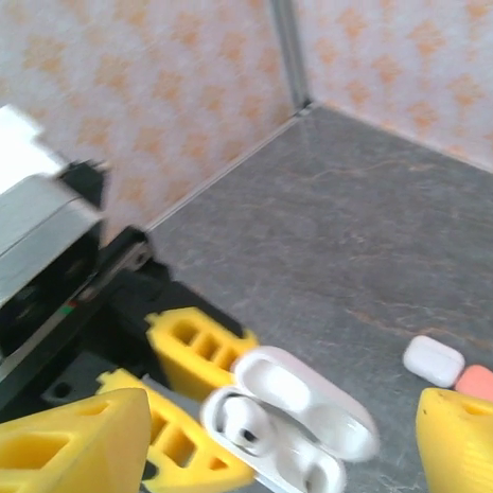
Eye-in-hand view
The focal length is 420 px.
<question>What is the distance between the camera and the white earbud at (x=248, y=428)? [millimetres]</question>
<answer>The camera is 147 millimetres from the white earbud at (x=248, y=428).</answer>
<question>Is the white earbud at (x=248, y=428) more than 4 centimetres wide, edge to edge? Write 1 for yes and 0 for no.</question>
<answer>0</answer>
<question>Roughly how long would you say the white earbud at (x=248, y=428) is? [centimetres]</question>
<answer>Best guess, 2.3 centimetres.</answer>
